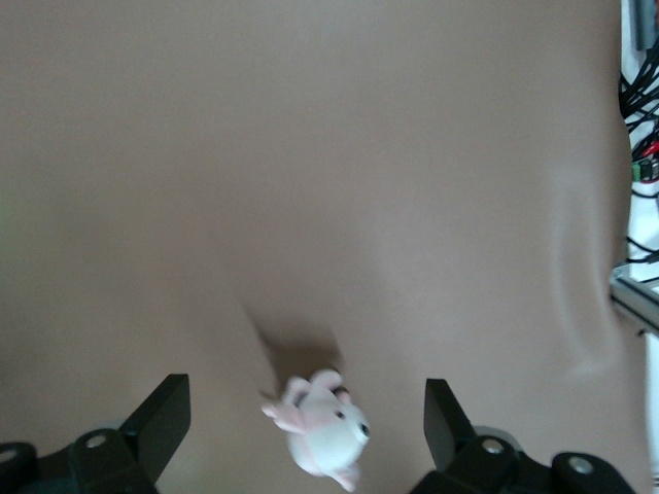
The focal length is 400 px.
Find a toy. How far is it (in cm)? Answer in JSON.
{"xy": [327, 431], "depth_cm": 54.8}
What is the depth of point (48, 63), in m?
0.493
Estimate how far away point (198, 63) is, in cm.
49.2
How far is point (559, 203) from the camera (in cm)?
55.4
